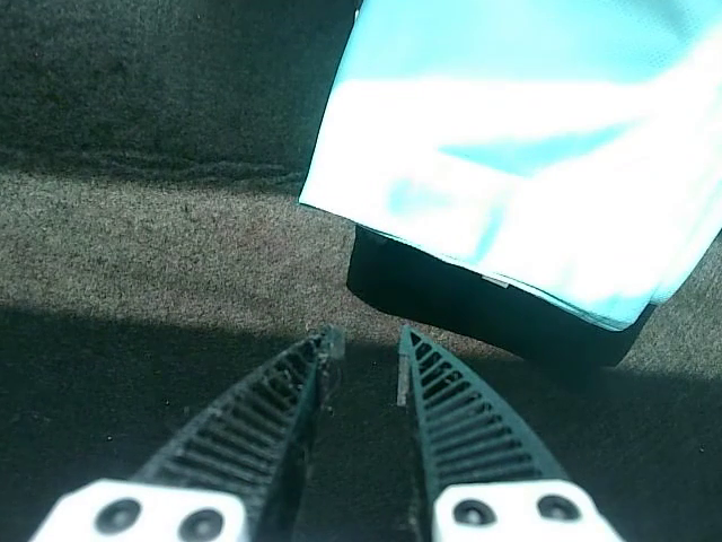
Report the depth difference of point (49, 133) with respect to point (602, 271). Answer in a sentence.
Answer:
Along the optical axis, point (49, 133) lies beyond point (602, 271) by 5.5 cm.
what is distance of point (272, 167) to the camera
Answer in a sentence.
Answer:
The depth of point (272, 167) is 27.7 cm.
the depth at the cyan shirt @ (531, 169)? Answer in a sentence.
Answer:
The distance between the lens and the cyan shirt @ (531, 169) is 20.6 cm.
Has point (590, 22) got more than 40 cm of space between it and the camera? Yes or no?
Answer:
No.
